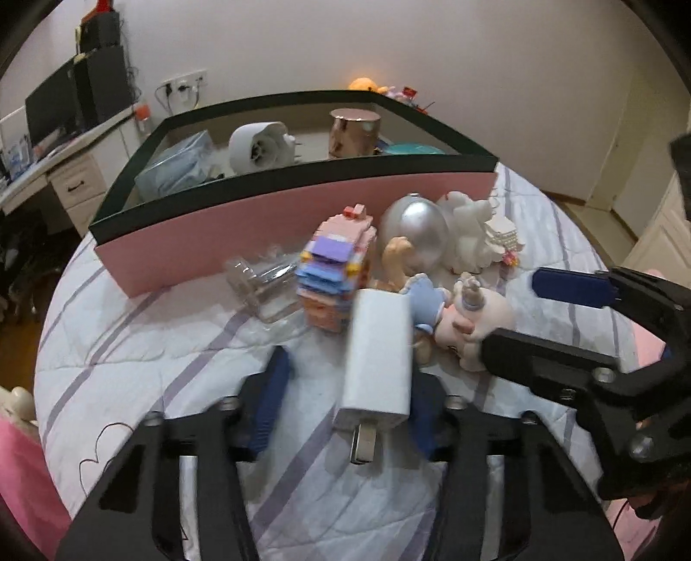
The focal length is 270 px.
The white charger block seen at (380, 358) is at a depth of 0.086m.
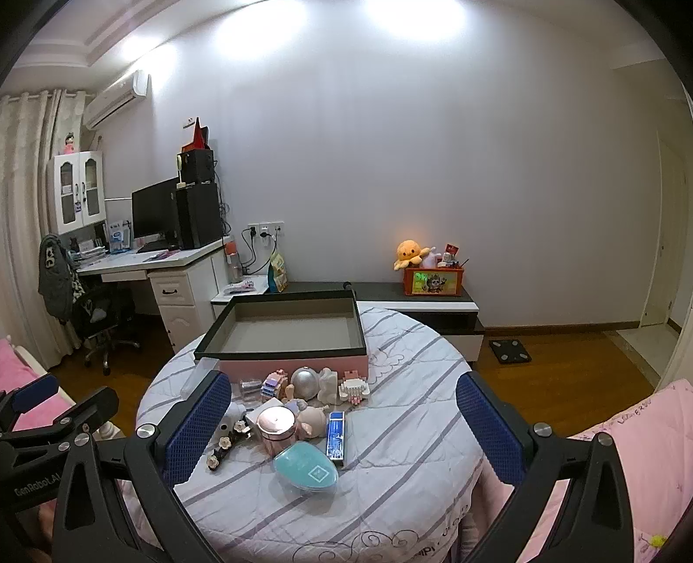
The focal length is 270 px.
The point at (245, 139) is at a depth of 1.456m.
